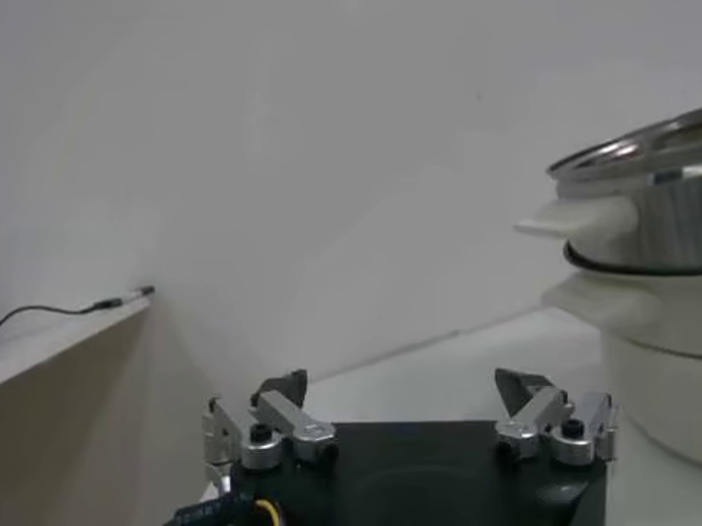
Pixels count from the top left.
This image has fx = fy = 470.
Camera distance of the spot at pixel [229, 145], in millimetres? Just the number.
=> 683
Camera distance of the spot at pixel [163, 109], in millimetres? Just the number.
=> 682
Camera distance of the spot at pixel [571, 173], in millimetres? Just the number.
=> 319
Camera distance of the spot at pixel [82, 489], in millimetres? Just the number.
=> 793
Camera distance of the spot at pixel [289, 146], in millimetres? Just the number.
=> 677
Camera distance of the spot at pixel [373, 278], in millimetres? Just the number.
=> 701
